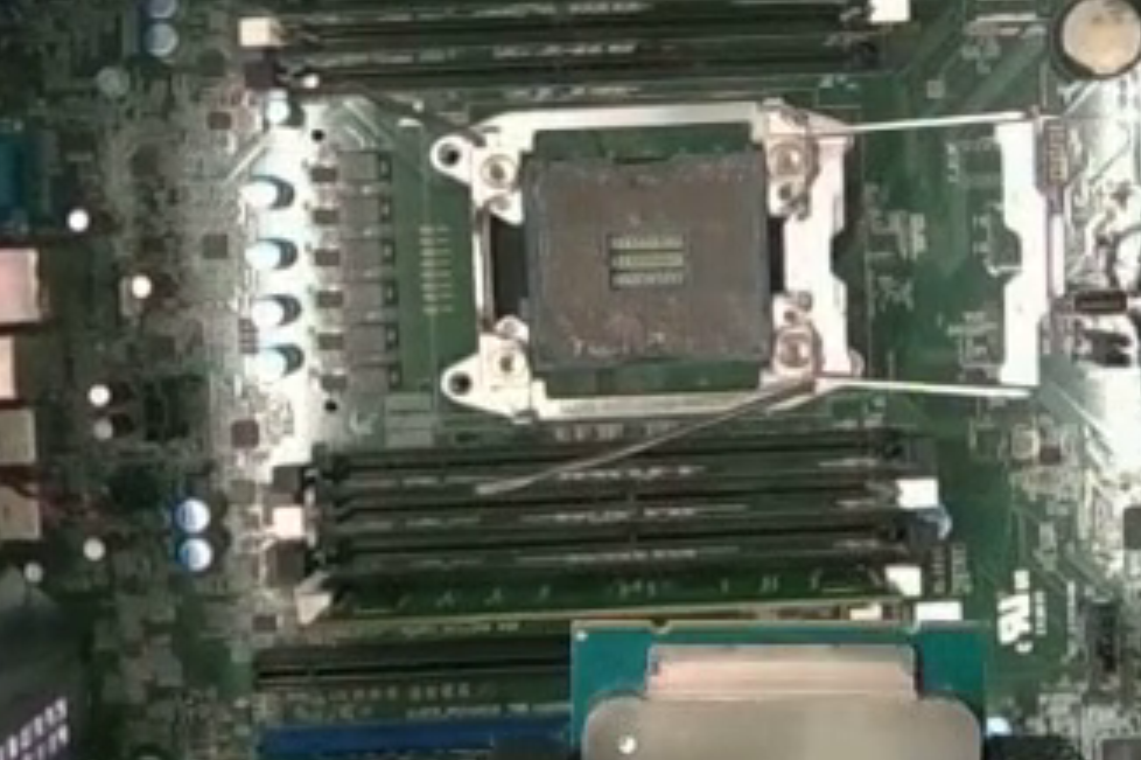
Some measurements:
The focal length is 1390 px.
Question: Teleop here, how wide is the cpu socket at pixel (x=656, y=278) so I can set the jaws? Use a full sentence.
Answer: Side to side, the width of the cpu socket at pixel (x=656, y=278) is about 8.7 centimetres.

